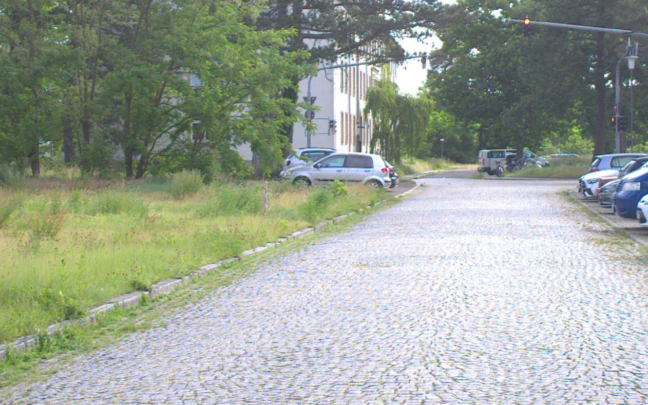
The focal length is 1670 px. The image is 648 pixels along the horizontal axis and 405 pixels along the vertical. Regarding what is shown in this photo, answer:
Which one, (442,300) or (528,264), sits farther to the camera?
(528,264)

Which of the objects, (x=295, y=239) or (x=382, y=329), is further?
(x=295, y=239)

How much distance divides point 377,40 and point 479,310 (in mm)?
60938

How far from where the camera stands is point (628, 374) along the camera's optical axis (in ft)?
36.1

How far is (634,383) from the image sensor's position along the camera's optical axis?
10575 mm

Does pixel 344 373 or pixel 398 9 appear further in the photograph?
pixel 398 9

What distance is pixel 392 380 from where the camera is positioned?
10.6 meters

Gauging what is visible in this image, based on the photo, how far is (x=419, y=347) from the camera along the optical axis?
12.4m

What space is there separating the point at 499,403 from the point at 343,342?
3521 mm

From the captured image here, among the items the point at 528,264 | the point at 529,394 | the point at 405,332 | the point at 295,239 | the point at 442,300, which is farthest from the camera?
the point at 295,239

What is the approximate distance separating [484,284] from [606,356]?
248 inches

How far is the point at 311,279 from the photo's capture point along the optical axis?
20.3 m

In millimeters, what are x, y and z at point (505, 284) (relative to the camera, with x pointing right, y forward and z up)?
(2002, 18373, -897)

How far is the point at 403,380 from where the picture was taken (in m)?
10.6

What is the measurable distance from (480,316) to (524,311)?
2.36ft

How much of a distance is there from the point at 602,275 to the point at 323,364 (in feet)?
29.5

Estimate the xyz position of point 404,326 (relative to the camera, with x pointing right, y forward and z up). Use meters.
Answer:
(0.67, 13.91, -1.02)

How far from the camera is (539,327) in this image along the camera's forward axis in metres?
13.8

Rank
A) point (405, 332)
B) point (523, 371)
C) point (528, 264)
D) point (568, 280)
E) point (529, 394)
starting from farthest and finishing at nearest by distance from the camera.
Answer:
point (528, 264)
point (568, 280)
point (405, 332)
point (523, 371)
point (529, 394)

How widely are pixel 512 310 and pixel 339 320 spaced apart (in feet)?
5.36

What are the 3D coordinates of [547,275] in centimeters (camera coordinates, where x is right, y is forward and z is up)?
(268, 2000, -86)

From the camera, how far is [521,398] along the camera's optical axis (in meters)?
9.92

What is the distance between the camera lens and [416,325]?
14332 mm
